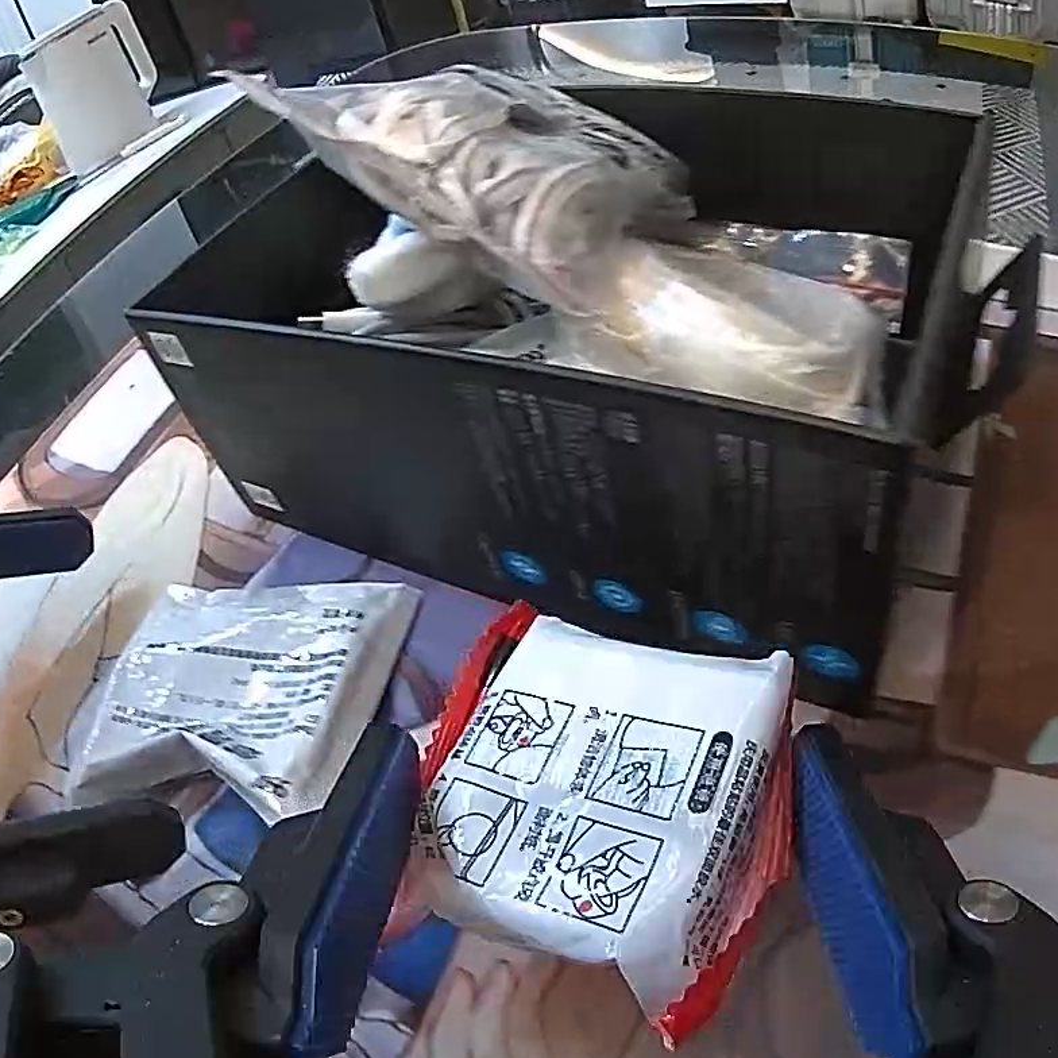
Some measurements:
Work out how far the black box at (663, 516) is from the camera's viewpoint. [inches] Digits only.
6.0
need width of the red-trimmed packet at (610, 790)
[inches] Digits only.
2.1
